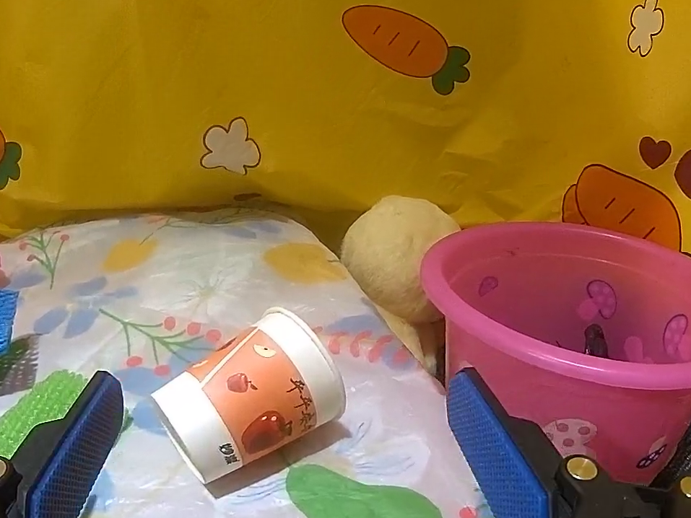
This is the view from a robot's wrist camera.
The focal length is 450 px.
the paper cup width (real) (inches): 2
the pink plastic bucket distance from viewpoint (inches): 14
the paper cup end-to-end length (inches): 3
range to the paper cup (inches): 8
